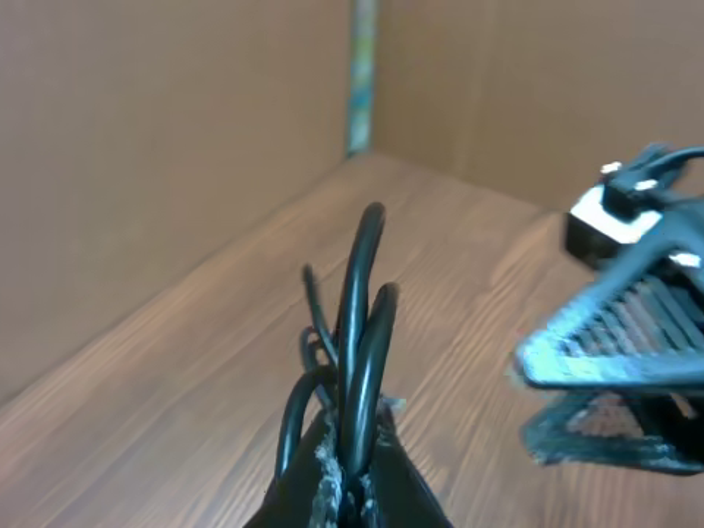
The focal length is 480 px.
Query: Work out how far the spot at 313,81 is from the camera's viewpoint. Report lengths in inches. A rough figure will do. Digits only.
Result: 31
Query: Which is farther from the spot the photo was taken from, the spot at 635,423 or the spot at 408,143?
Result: spot at 408,143
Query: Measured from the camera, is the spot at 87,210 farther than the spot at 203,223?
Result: no
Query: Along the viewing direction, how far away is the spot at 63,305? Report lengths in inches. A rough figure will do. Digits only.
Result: 22
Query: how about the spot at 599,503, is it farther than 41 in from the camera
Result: no
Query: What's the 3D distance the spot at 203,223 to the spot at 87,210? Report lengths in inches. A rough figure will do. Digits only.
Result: 7
